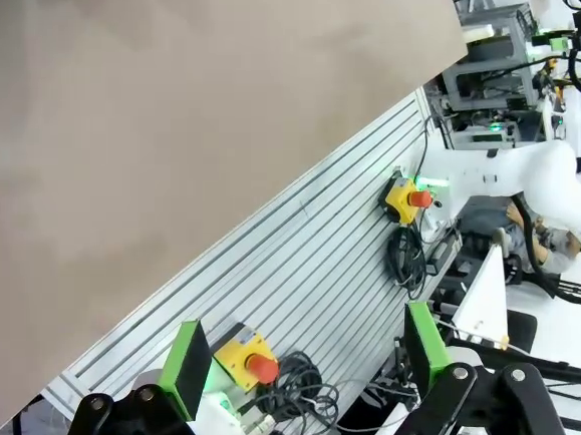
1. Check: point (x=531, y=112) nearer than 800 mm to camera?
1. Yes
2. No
2
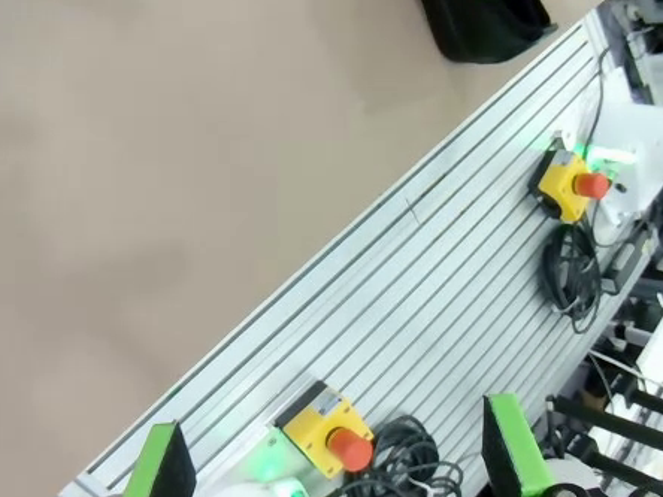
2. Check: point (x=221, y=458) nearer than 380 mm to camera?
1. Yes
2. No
2
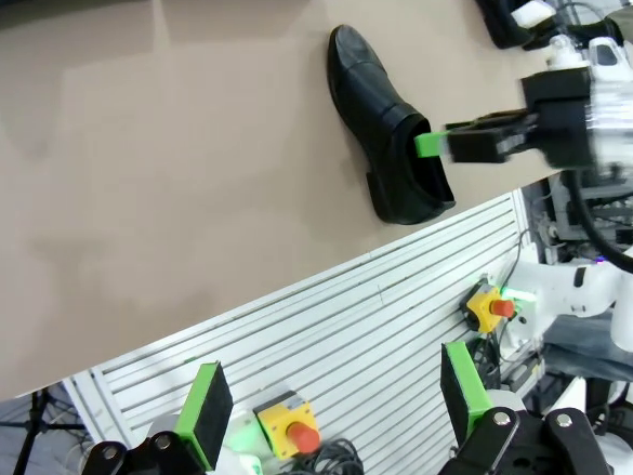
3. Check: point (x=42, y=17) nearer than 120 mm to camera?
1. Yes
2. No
2
